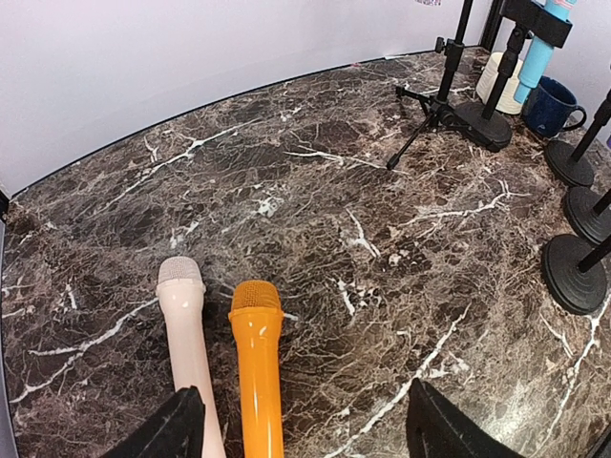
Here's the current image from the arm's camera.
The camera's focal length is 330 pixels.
The spot at (271, 302) lies at roughly 10.9 in from the camera.
A straight line from the spot at (442, 321) to the spot at (469, 374) would be 2.5 in long.
The image puts the spot at (278, 255) at a depth of 13.8 in.
